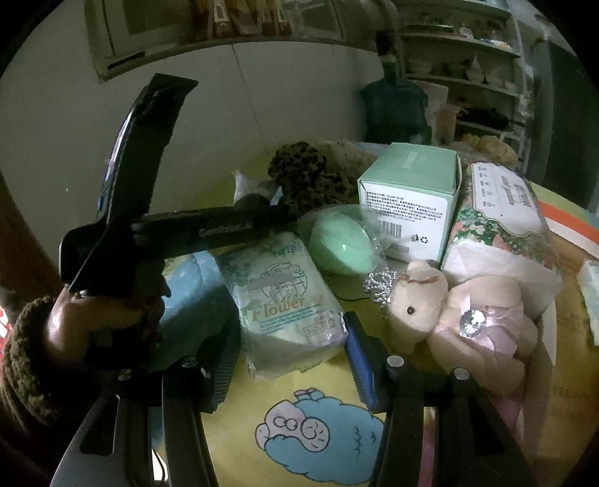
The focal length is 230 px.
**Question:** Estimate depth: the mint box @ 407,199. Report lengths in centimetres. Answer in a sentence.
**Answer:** That's 12.9cm.

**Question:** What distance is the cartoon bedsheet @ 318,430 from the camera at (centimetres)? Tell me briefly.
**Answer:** 9.9cm or so.

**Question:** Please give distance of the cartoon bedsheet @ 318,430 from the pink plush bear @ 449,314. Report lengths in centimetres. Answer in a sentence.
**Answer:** It comes to 9.4cm.

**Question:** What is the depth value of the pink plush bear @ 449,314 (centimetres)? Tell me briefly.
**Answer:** Roughly 10.0cm from the viewpoint.

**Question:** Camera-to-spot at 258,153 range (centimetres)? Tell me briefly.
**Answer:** Close to 44.6cm.

